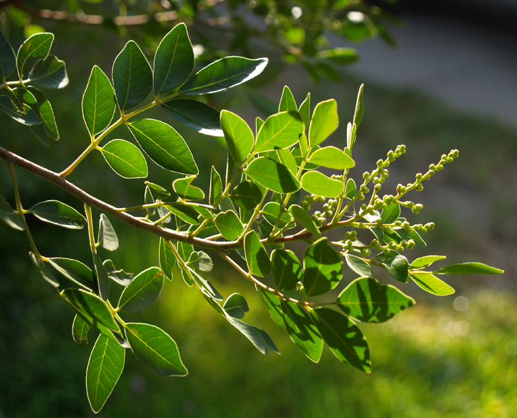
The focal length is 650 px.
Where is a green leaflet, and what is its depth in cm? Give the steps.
Location: (223, 75)
Edges: (178, 92), (267, 60)
Size in the image = √((267 - 178)² + (92 - 60)²) = 95 px
Real size ≈ 4.7 cm
Depth = focal length × real size / size in the image = 650 × 4.7 / 95 = 32.2 cm
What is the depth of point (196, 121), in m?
0.327
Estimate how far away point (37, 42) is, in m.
0.353
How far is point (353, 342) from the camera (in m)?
0.281
